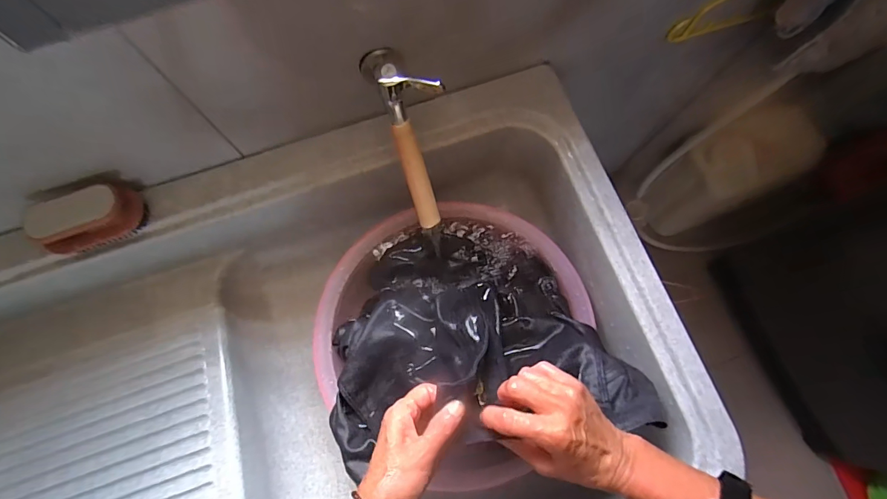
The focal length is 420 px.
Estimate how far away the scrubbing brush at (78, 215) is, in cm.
46.4
